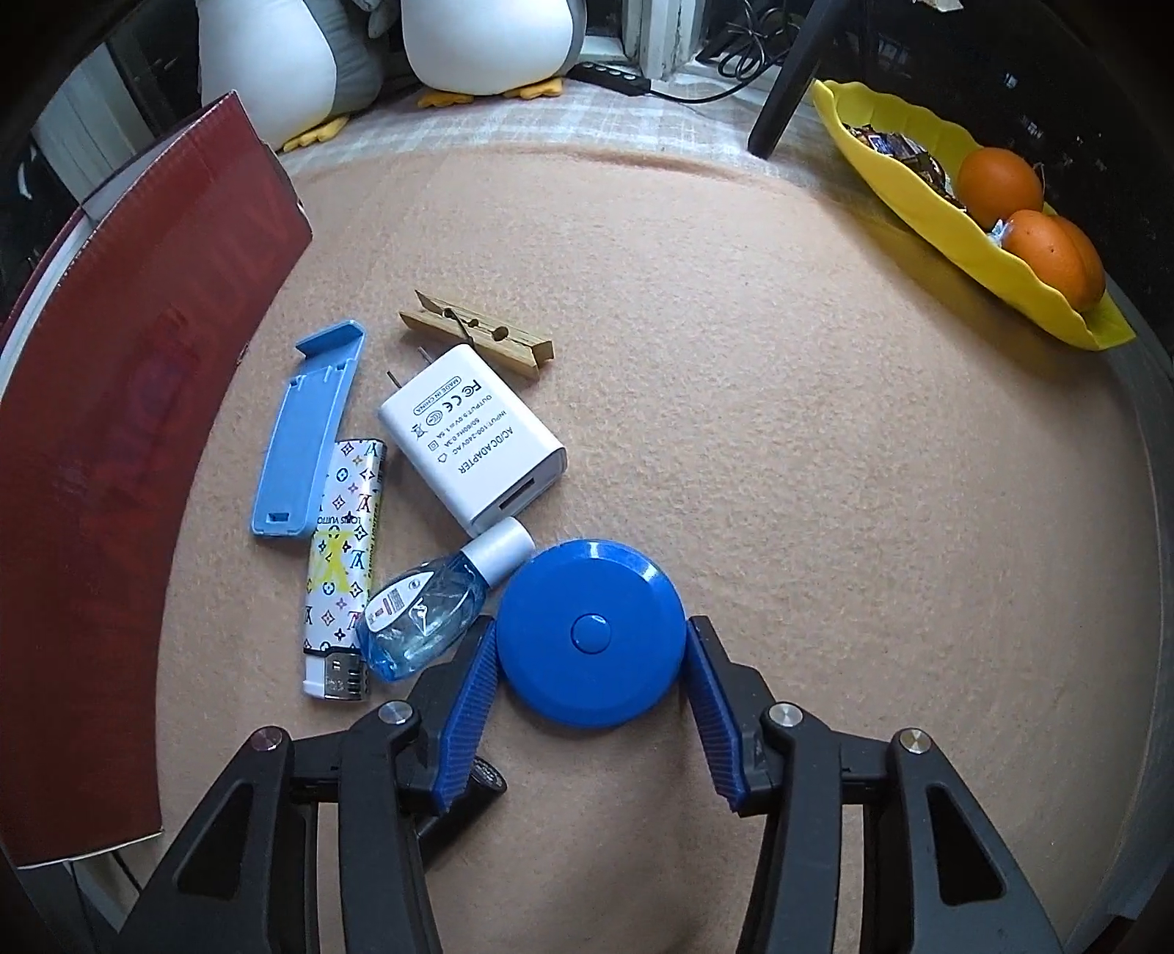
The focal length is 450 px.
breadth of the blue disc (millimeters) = 48
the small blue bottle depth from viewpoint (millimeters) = 111
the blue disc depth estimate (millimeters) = 110
